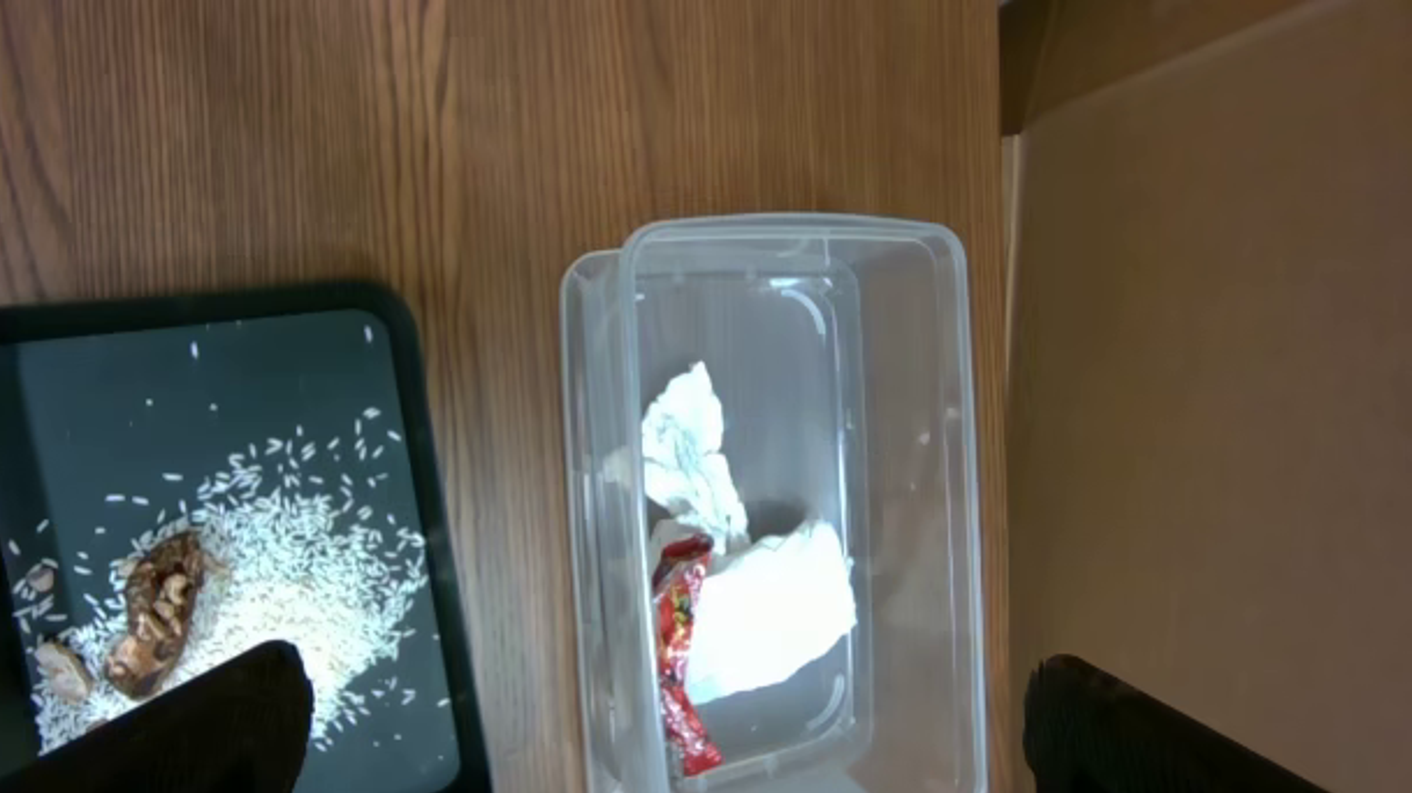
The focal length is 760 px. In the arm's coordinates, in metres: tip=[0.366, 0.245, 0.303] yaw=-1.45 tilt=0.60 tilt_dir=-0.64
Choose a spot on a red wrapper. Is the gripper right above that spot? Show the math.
Red wrapper: pixel (687, 555)
Where the gripper would land: (405, 465)
Gap right in the picture ≈ 0.129 m
Gap up in the picture ≈ -0.044 m
Picture right, in the arm's axes = (cos(yaw), sin(yaw)) = (cos(-1.45), sin(-1.45)) = (0.121, -0.993)
Picture up, in the arm's axes = (-sin(yaw), cos(yaw)) = (0.993, 0.121)
Move = gap right × picture right + gap up × picture up = 0.129 × (0.121, -0.993) + (-0.044) × (0.993, 0.121) = (-0.028, -0.133) m
Goal = tip + move = (0.366, 0.245) + (-0.028, -0.133) = (0.338, 0.112) m
Length of the move = √((-0.028)² + (-0.133)²) = 0.136 m
Lined up (within 0.02 m)? 0.136 ≥ 0.02, so no
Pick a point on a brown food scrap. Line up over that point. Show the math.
Brown food scrap: pixel (168, 571)
Where the gripper would land: (405, 465)
Gap right in the picture ≈ -0.099 m
Gap up in the picture ≈ -0.041 m
Picture right, in the arm's axes = (cos(yaw), sin(yaw)) = (cos(-1.45), sin(-1.45)) = (0.121, -0.993)
Picture up, in the arm's axes = (-sin(yaw), cos(yaw)) = (0.993, 0.121)
Move = gap right × picture right + gap up × picture up = -0.099 × (0.121, -0.993) + (-0.041) × (0.993, 0.121) = (-0.053, 0.093) m
Goal = tip + move = (0.366, 0.245) + (-0.053, 0.093) = (0.313, 0.338) m
Length of the move = √((-0.053)² + 0.093²) = 0.107 m
Lined up to begin with (within 0.02 m)? 0.107 ≥ 0.02, so no
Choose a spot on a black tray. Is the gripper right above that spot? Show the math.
Black tray: pixel (270, 332)
Where the gripper would land: (405, 465)
Gap right in the picture ≈ -0.060 m
Gap up in the picture ≈ 0.064 m
Picture right, in the arm's axes = (cos(yaw), sin(yaw)) = (cos(-1.45), sin(-1.45)) = (0.121, -0.993)
Picture up, in the arm's axes = (-sin(yaw), cos(yaw)) = (0.993, 0.121)
Move = gap right × picture right + gap up × picture up = -0.060 × (0.121, -0.993) + 0.064 × (0.993, 0.121) = (0.056, 0.067) m
Goal = tip + move = (0.366, 0.245) + (0.056, 0.067) = (0.422, 0.312) m
Length of the move = √(0.056² + 0.067²) = 0.087 m
Lined up (within 0.02 m)? 0.087 ≥ 0.02, so no
